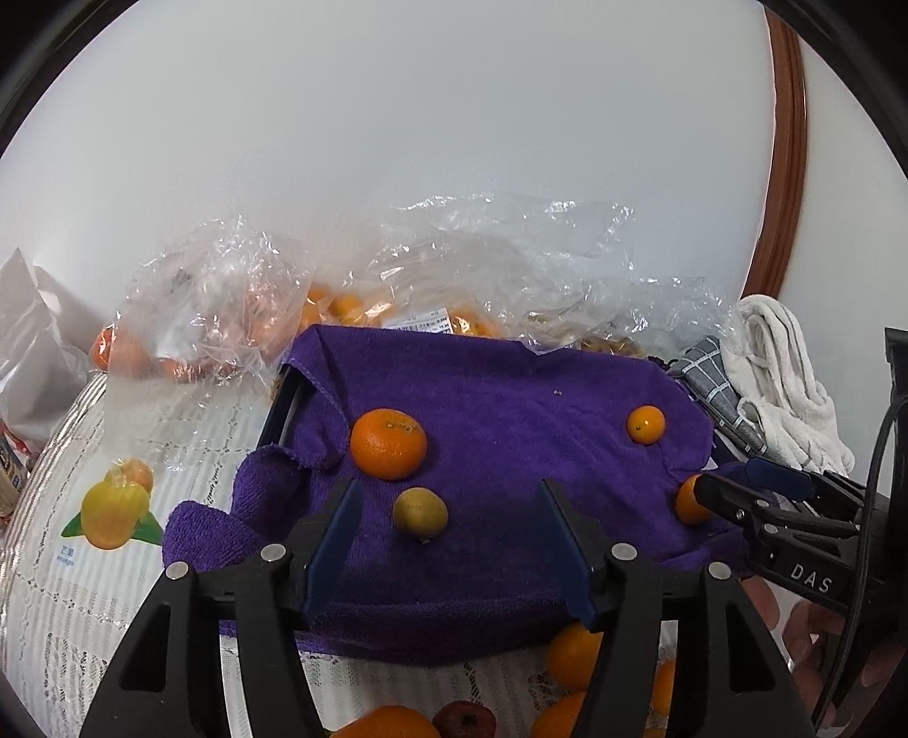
- Grasp planning: width of the orange fruit at (389,444)? [cm] Return JSON.
- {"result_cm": 4.1}
- What distance separates the purple towel from the camera? [cm] Return JSON.
- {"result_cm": 25.2}
